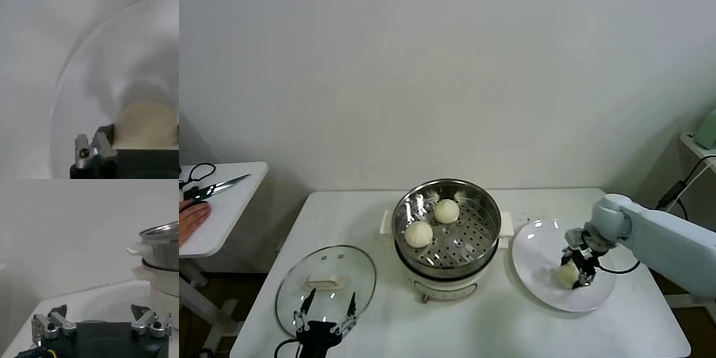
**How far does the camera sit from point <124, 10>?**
24.0 centimeters

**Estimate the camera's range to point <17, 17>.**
27.0 centimeters

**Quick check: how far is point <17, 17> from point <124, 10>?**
12.9 centimeters

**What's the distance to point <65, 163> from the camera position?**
26.4 centimeters

